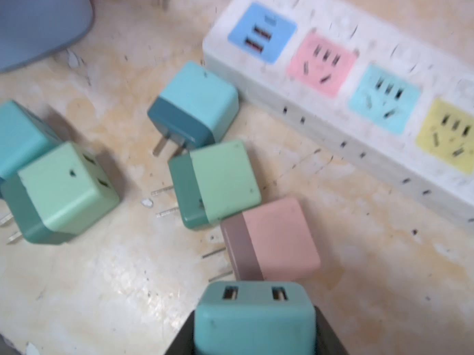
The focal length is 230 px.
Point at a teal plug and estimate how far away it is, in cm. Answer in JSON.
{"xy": [256, 319], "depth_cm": 7.0}
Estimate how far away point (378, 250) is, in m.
0.148
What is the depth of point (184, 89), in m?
0.142
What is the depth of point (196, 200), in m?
0.127
